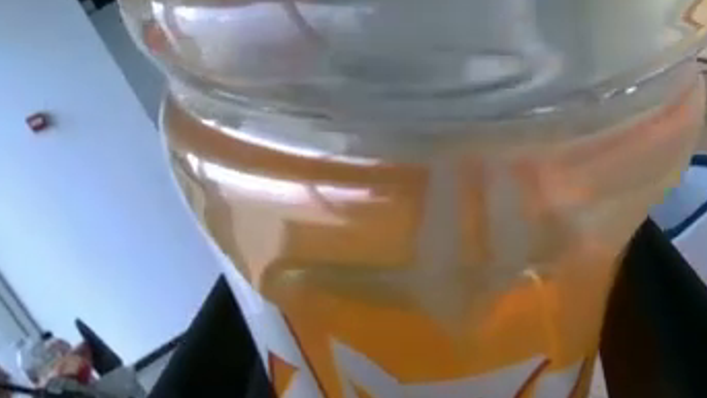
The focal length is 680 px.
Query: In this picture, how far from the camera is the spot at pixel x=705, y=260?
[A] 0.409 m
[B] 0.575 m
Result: [A] 0.409 m
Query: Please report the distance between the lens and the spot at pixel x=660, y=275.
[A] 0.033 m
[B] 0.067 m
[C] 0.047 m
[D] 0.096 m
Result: [D] 0.096 m
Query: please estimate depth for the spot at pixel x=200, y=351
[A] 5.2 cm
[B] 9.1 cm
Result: [B] 9.1 cm
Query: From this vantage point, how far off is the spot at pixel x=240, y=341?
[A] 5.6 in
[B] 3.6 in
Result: [B] 3.6 in
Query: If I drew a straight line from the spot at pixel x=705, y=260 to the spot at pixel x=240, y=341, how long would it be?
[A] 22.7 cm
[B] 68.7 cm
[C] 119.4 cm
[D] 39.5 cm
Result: [D] 39.5 cm
